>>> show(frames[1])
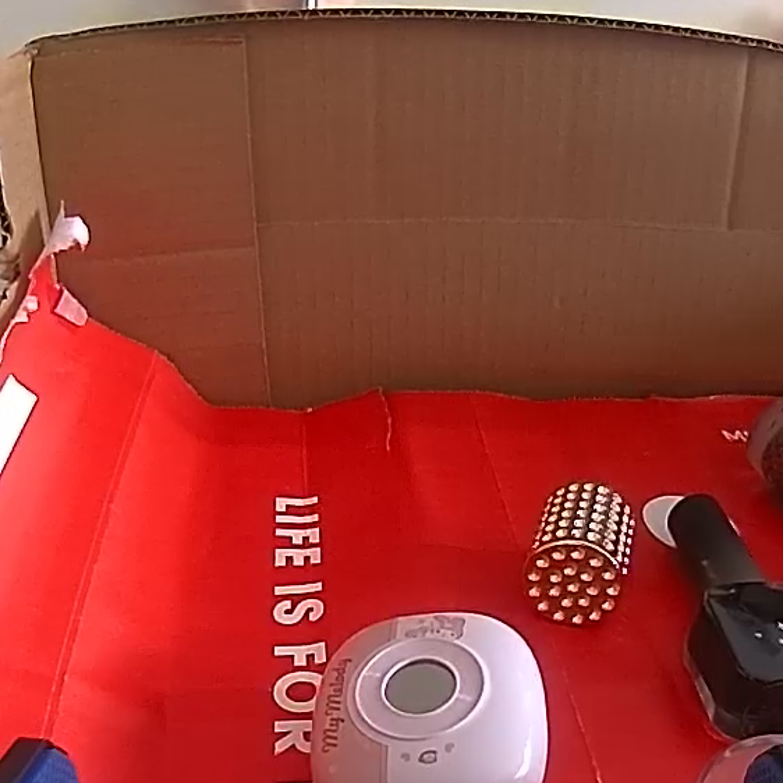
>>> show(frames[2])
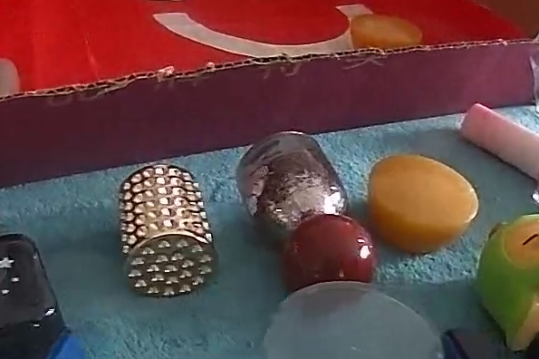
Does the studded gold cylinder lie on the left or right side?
left
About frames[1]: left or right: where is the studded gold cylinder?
right
